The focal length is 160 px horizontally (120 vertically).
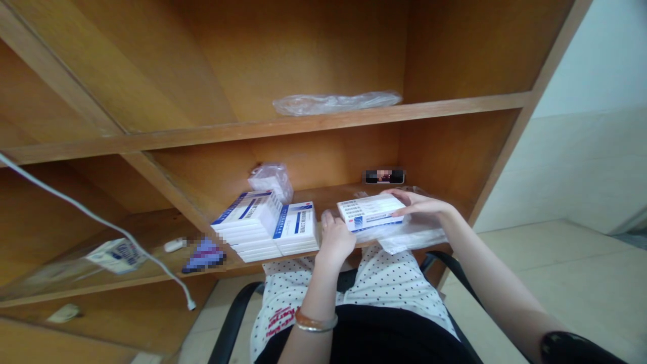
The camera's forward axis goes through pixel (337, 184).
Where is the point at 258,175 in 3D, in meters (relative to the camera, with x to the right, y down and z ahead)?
(-0.224, -0.032, 0.466)

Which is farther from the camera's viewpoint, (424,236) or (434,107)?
(424,236)

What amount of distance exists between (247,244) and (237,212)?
87 millimetres

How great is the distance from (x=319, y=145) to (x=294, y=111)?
0.282 metres

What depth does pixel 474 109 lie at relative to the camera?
0.738 ft

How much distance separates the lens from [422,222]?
408mm

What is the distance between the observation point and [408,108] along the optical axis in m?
0.214

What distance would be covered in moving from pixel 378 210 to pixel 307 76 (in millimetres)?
500

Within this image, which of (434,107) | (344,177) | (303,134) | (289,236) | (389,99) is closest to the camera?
(434,107)

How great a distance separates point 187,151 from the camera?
0.269 m

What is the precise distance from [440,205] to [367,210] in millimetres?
150

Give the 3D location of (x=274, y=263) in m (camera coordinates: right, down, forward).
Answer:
(-0.191, 0.319, 0.498)

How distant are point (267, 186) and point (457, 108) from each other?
1.528ft

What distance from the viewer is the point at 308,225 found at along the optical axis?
349 millimetres

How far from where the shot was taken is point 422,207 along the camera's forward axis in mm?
349

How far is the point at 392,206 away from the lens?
14.80 inches

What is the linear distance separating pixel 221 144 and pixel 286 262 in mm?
465

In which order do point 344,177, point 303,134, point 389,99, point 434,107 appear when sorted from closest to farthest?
point 434,107 → point 389,99 → point 303,134 → point 344,177

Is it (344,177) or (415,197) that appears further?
(344,177)

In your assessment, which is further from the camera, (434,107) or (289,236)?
(289,236)

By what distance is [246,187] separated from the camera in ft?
1.452

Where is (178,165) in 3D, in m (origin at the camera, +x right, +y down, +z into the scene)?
(-0.235, -0.038, 0.243)

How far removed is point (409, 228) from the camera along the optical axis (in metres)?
0.392
